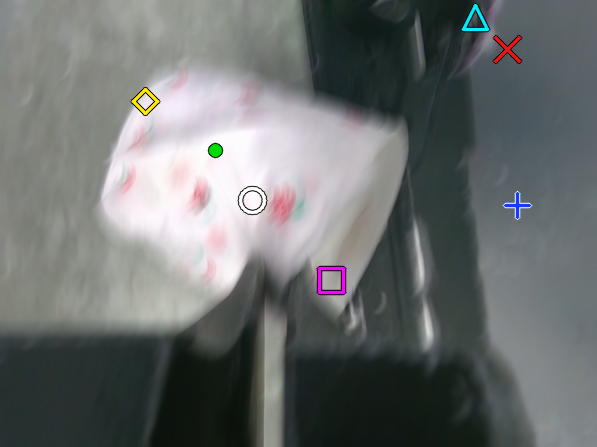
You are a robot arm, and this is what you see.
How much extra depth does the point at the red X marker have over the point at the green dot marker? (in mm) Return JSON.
{"answer_mm": 155}
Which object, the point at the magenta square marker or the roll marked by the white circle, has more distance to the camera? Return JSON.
{"answer": "point at the magenta square marker"}
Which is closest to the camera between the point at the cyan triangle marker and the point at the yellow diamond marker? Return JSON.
{"answer": "point at the yellow diamond marker"}
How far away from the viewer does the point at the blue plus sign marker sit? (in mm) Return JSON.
{"answer_mm": 302}
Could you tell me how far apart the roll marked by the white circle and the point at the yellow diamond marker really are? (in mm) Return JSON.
{"answer_mm": 77}
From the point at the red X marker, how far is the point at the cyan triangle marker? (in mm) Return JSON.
{"answer_mm": 38}
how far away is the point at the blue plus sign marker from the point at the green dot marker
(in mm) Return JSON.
{"answer_mm": 270}
